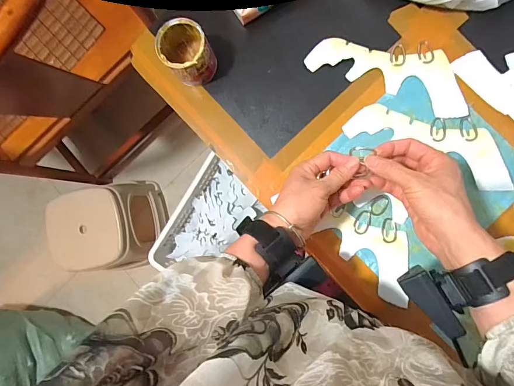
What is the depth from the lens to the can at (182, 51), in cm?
47.2
